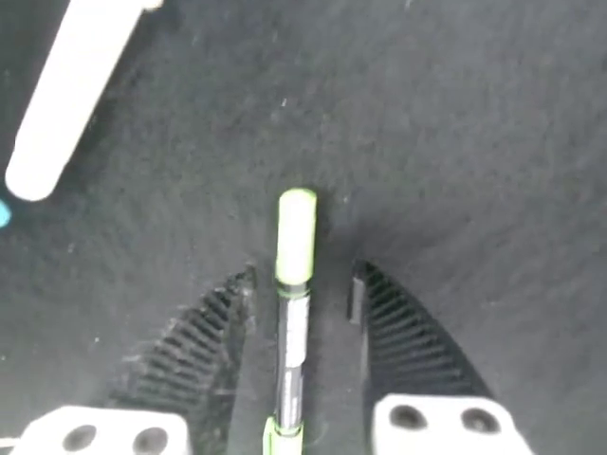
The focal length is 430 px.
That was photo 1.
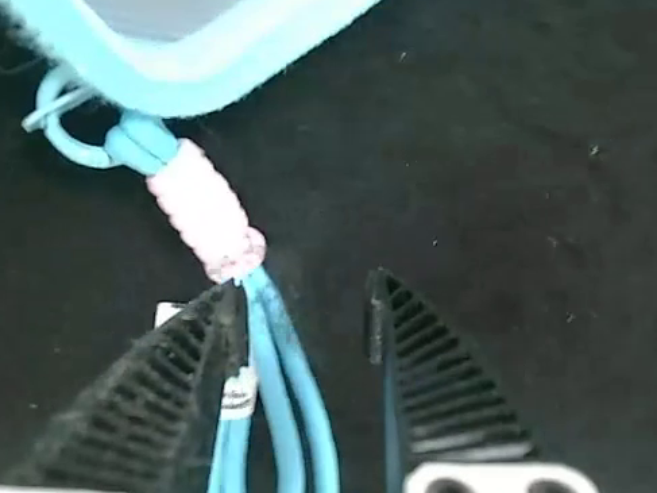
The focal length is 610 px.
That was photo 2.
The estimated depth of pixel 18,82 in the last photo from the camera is 13 cm.
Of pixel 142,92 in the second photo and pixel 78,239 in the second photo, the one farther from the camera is pixel 78,239 in the second photo.
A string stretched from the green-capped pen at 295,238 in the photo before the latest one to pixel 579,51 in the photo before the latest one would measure 8 cm.
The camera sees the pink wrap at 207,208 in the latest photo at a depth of 14 cm.
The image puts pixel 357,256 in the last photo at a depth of 16 cm.
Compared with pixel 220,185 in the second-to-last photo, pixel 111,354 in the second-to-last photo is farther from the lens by 4 cm.
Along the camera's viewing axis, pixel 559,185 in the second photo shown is 17 cm out.
